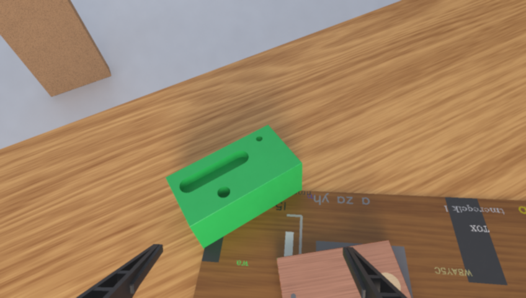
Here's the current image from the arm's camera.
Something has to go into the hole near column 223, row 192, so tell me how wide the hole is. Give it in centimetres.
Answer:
1.4
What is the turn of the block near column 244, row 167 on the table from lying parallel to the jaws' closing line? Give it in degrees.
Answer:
33
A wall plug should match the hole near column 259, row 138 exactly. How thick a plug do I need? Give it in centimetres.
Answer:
0.8
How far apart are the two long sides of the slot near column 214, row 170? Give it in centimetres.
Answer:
2.0
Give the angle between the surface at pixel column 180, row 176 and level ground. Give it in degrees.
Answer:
1
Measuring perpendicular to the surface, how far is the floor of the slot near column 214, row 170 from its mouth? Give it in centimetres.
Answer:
1.3
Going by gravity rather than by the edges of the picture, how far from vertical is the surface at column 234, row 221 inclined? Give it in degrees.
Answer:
0
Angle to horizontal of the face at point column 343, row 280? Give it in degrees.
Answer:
0
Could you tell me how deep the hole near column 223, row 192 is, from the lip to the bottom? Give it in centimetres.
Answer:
1.4
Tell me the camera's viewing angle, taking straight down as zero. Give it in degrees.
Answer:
39
